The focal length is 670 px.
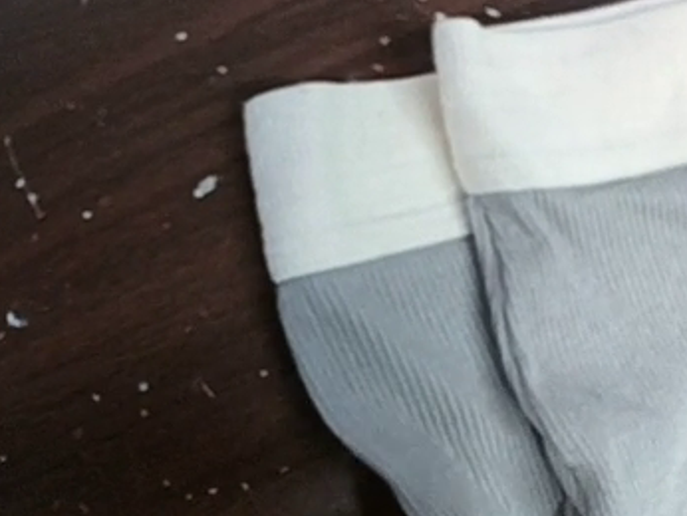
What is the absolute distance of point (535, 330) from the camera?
12.6 centimetres

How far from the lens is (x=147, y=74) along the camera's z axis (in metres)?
0.128

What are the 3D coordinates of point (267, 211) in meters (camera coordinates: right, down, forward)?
(-0.015, -0.009, 0.129)

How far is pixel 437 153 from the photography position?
0.429 feet

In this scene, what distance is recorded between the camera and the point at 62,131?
4.82 inches

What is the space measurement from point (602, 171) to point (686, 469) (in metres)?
0.068

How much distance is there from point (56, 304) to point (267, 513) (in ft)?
0.185

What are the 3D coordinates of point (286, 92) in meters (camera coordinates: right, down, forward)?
(-0.012, -0.033, 0.132)

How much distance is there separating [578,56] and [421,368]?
0.073 m

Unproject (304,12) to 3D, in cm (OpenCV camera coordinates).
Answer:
(-0.9, -5.3, 13.7)

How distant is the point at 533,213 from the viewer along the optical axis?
0.129m

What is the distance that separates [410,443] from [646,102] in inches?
3.43

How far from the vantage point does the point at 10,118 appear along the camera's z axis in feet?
0.395

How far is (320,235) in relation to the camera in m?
0.129

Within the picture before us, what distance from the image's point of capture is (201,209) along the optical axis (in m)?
0.127

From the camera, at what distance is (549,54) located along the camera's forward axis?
5.17 inches

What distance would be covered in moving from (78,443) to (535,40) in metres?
0.122

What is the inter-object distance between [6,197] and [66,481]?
5.5cm
